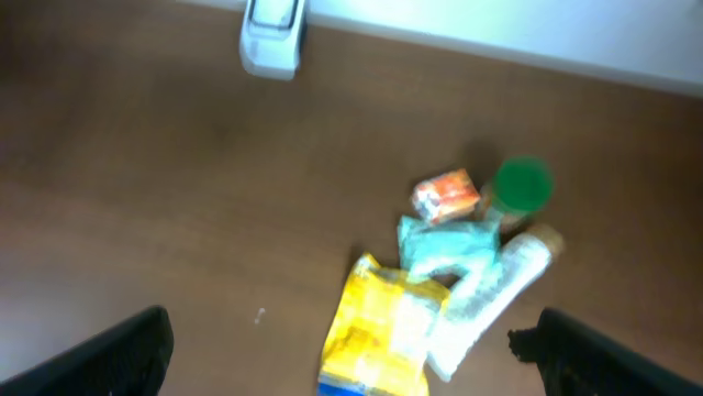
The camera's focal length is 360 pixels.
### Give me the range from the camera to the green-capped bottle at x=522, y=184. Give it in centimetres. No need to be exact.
43 cm

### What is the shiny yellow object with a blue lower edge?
A yellow packet

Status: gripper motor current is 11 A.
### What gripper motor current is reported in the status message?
11 A

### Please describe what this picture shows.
The picture shows a cluster of small packaged items and a green-topped container on a brown surface, with two dark gripper fingers at the lower corners and a pale object at the upper edge.

